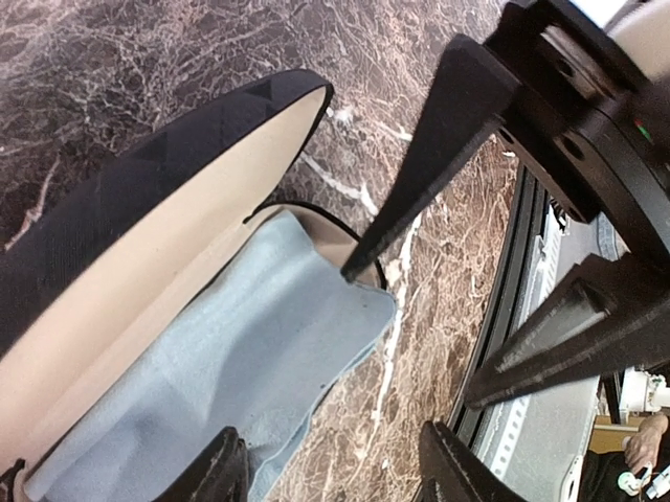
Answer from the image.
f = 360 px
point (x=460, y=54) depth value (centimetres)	7.1
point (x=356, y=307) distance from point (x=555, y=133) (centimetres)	8.8
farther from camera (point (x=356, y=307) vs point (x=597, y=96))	point (x=356, y=307)
